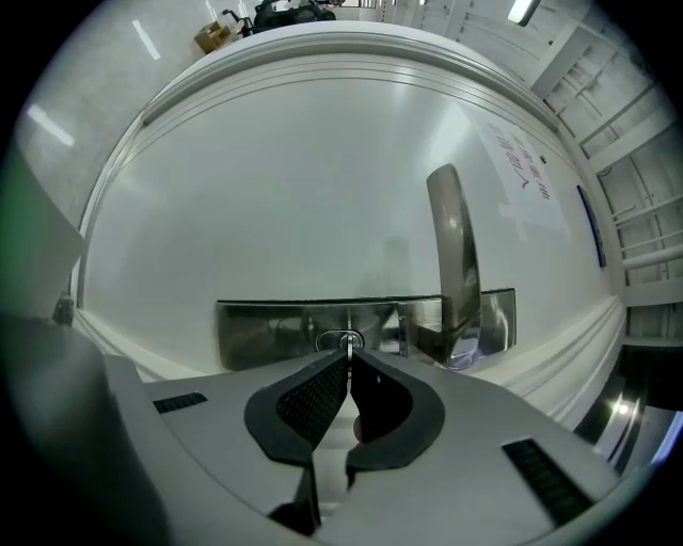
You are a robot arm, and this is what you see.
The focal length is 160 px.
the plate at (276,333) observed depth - 132mm
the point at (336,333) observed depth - 130mm
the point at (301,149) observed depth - 172mm
